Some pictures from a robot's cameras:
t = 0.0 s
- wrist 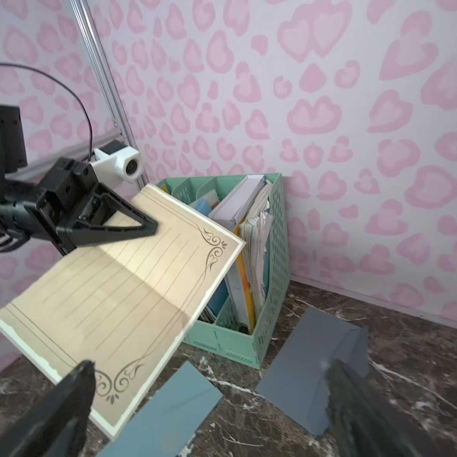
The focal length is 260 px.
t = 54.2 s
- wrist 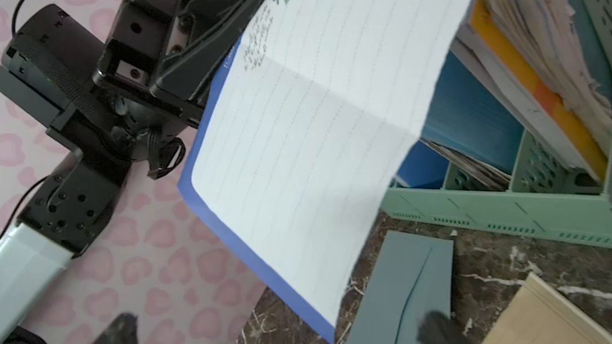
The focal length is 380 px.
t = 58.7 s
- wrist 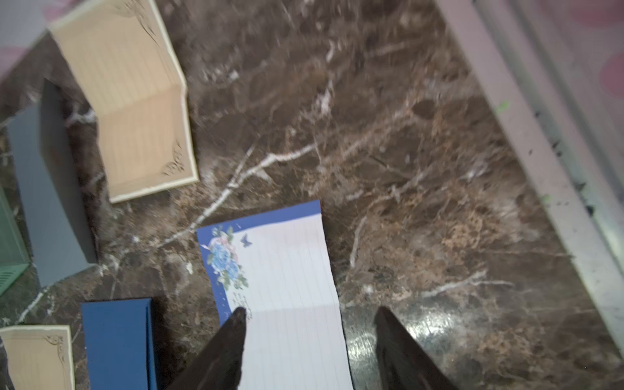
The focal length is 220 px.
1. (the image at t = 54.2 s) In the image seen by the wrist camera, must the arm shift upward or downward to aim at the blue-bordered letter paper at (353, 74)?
up
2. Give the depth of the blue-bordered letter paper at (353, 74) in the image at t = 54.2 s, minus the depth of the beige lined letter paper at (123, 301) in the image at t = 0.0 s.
-8.6 cm
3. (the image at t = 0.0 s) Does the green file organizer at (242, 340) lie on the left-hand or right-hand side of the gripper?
right
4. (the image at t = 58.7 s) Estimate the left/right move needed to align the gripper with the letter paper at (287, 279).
2.1 cm to the left
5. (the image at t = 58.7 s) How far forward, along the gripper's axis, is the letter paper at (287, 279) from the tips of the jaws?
8.0 cm
